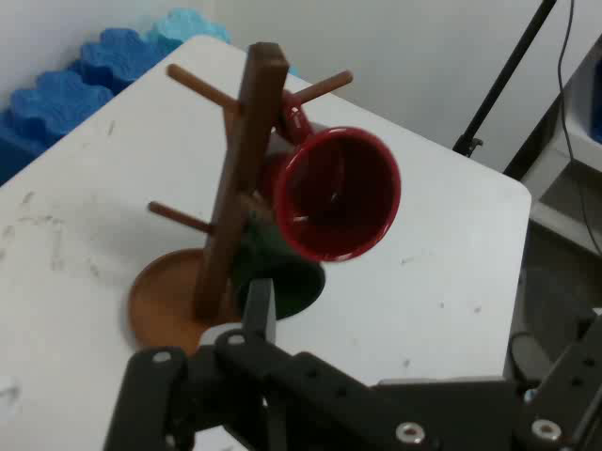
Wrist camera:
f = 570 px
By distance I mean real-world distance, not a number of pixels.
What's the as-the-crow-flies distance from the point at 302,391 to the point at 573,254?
204.9 centimetres
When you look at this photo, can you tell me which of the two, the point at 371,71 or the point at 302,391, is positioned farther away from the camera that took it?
The point at 371,71
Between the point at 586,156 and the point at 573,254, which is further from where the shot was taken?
The point at 573,254
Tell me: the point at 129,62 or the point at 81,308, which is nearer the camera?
The point at 81,308
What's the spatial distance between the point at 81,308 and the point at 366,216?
29.3 centimetres
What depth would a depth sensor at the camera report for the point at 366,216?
43.6 centimetres
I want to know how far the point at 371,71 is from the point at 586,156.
47.1 centimetres
